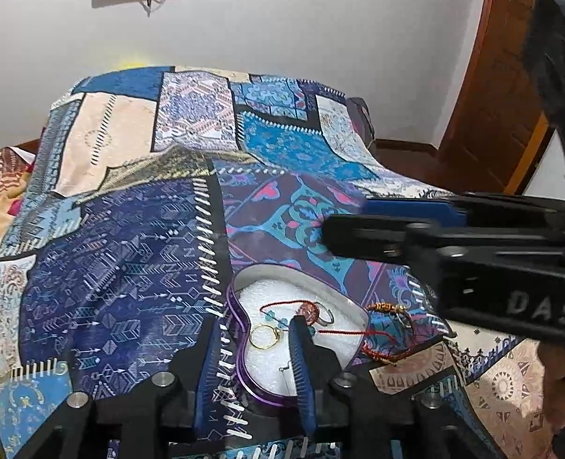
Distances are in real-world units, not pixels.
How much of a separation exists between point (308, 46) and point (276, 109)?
0.944 metres

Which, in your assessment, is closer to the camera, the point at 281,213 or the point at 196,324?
the point at 196,324

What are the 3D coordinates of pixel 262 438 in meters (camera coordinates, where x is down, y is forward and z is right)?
(0.122, 0.137, -0.009)

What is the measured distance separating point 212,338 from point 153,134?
52.3 cm

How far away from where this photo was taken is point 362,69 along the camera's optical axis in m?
1.487

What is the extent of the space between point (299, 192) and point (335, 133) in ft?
1.570

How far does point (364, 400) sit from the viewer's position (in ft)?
0.213

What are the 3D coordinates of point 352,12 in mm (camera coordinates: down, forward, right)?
(-1177, 1209, 405)

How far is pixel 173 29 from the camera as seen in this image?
1022mm

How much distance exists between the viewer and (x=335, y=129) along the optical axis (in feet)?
2.372

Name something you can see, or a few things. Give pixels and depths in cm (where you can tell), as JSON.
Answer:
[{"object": "red string", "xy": [349, 332]}, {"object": "heart box", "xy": [249, 375], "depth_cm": 15.0}, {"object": "bed", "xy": [123, 250], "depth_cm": 20.8}]

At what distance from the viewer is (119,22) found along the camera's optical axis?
887 millimetres

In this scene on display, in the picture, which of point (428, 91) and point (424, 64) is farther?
point (428, 91)

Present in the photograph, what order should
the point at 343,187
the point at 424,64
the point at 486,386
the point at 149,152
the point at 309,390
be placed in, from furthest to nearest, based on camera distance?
the point at 424,64 → the point at 149,152 → the point at 343,187 → the point at 486,386 → the point at 309,390

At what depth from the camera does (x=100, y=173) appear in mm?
396

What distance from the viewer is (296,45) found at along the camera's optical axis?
128.1 centimetres

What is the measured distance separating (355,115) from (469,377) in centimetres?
152.6

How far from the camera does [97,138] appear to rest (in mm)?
436
